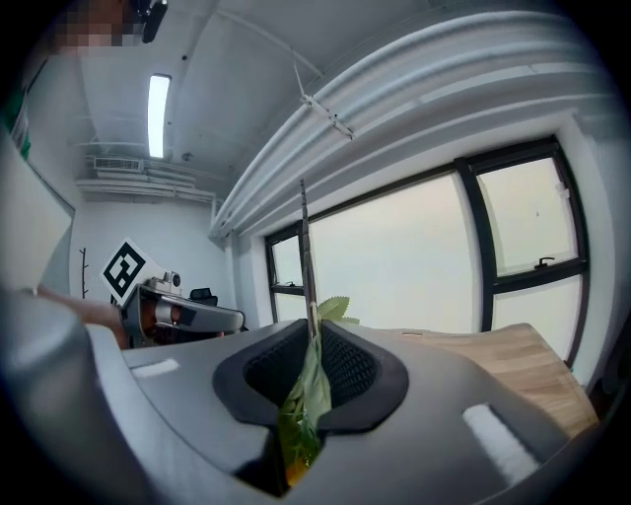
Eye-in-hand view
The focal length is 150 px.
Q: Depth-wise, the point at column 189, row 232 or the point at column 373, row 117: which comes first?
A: point at column 373, row 117
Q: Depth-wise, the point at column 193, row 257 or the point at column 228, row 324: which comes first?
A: point at column 228, row 324
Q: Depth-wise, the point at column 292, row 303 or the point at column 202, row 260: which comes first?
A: point at column 292, row 303
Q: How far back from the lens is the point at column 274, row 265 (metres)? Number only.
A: 2.4
